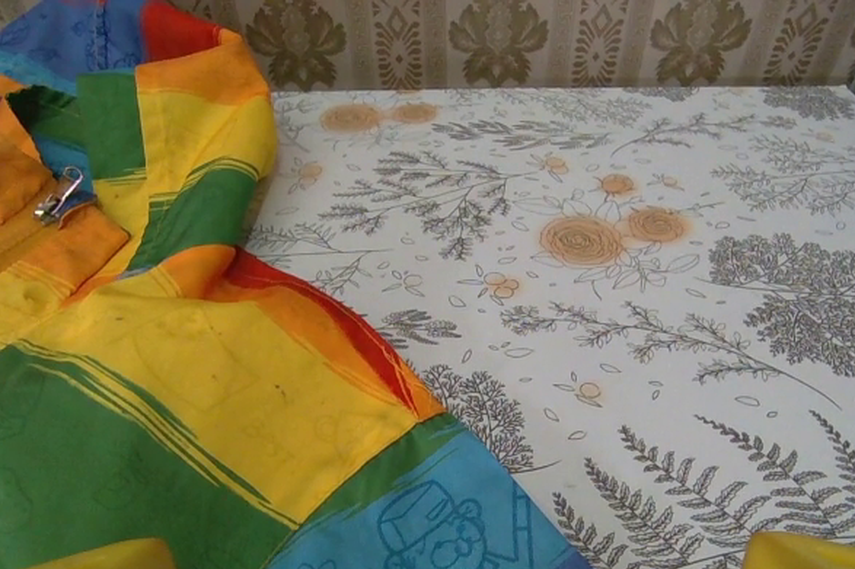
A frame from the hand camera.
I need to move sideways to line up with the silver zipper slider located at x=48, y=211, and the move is 17.9 centimetres to the left.
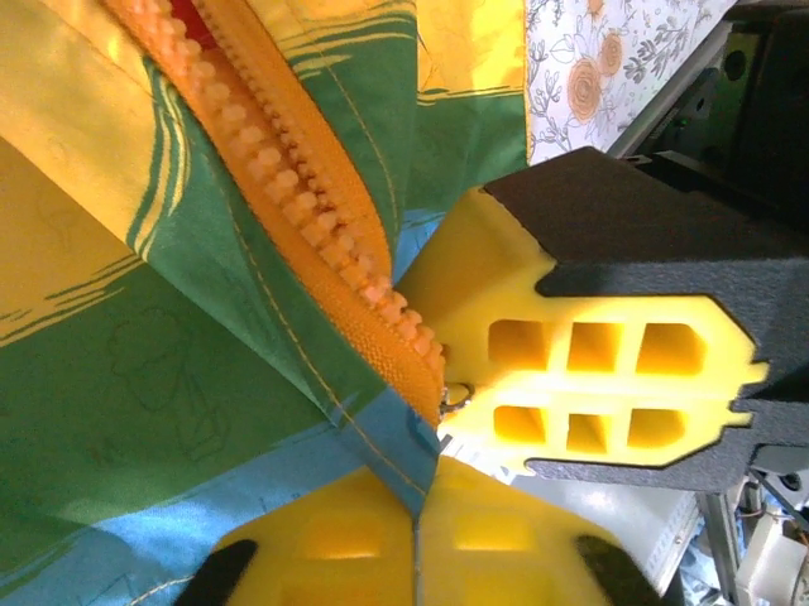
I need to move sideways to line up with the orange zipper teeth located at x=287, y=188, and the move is 1.9 centimetres to the left.
